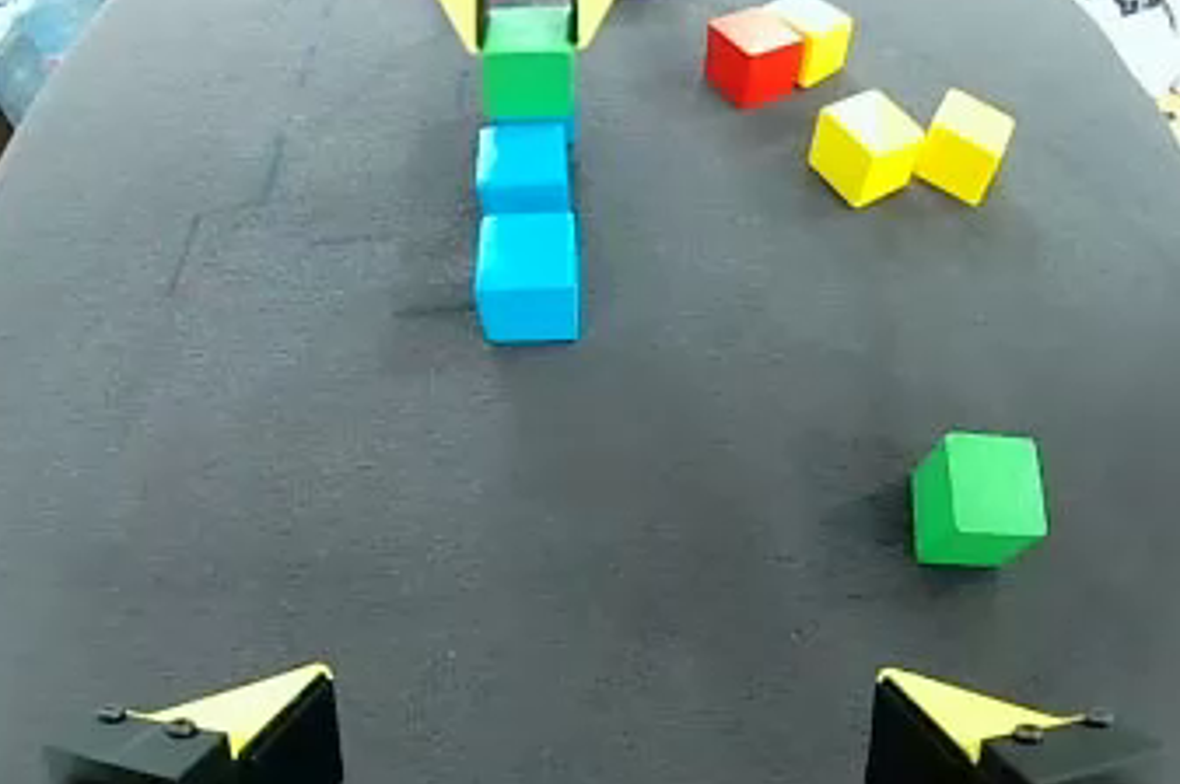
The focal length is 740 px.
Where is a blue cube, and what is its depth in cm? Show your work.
Pixel: (523, 253)
Opposite edges: (526, 215), (526, 341)
Size in pixels = 341 - 215 = 126 px
Physical size ≈ 4.1 cm
Depth = focal length * physical size / size in pixels = 740 * 4.1 / 126 = 24.1 cm
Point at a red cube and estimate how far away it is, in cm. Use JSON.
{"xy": [751, 47], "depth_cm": 27.3}
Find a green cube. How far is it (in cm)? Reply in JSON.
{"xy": [523, 47], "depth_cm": 22.3}
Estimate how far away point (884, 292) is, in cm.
25.0
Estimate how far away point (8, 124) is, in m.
1.366
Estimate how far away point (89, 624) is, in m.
0.199
